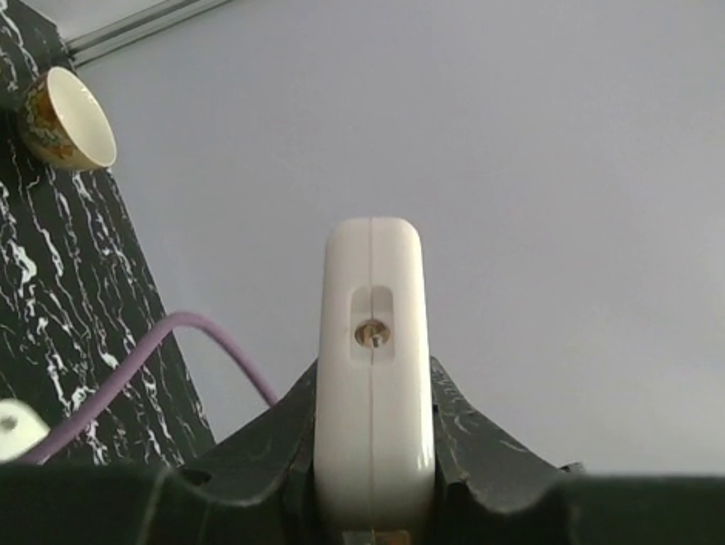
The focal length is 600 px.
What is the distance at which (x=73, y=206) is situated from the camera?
0.716 m

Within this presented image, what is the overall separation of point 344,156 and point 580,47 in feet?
1.226

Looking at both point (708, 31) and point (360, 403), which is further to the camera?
point (708, 31)

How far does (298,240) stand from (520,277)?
1.079 ft

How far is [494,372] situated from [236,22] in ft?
2.101

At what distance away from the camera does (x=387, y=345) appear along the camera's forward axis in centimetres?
8.8

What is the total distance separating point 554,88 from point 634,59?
12.1 centimetres

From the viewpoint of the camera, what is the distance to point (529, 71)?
862mm

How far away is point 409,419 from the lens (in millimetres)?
81

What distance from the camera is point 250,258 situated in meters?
0.900

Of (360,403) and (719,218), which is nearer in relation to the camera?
(360,403)

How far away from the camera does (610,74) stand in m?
0.851

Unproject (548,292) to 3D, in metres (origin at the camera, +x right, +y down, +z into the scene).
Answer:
(0.269, 0.029, 0.860)

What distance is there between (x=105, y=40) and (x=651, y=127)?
0.808 metres

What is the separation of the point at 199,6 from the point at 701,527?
98.6cm

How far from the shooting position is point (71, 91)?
0.704m

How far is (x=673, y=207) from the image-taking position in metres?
0.842

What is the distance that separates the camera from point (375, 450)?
0.078m

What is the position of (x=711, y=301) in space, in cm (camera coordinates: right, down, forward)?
(50.1, 4.2, 83.8)

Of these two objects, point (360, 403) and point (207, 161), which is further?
point (207, 161)

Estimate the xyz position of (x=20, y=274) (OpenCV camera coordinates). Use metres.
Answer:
(-0.323, 0.002, 0.578)
